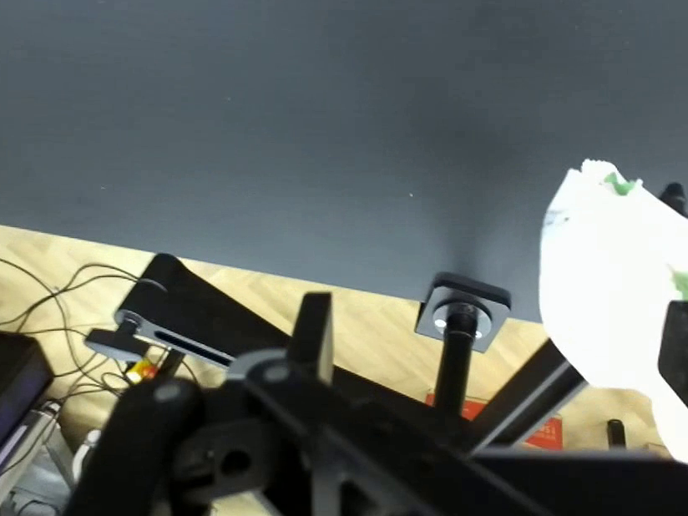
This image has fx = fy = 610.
[INFO] point (39, 295) distance from point (256, 239) (centimeters): 194.7
[INFO] point (85, 451) compared to the cloth, nearer: cloth
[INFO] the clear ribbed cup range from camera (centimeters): Not found
[INFO] which farther point (684, 17) vs point (82, 514): point (684, 17)
